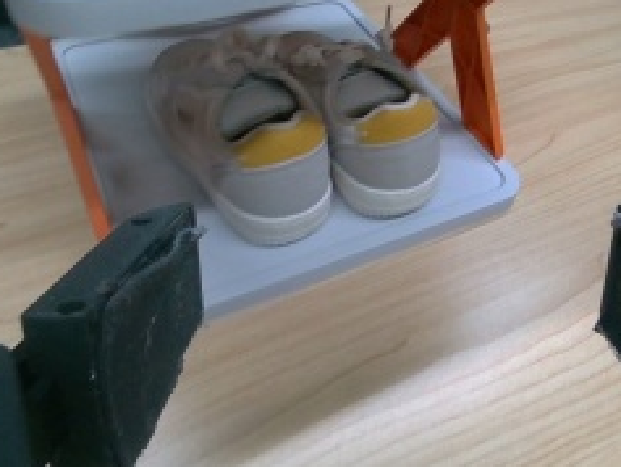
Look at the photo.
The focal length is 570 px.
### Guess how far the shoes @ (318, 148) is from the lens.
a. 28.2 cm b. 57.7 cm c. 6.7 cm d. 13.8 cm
a. 28.2 cm

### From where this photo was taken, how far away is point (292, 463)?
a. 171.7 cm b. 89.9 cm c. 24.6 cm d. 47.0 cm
c. 24.6 cm

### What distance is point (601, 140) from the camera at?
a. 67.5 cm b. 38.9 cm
b. 38.9 cm

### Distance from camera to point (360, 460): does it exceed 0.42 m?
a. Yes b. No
b. No

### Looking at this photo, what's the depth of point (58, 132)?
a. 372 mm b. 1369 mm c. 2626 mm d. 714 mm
a. 372 mm

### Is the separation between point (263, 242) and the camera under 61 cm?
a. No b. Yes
b. Yes

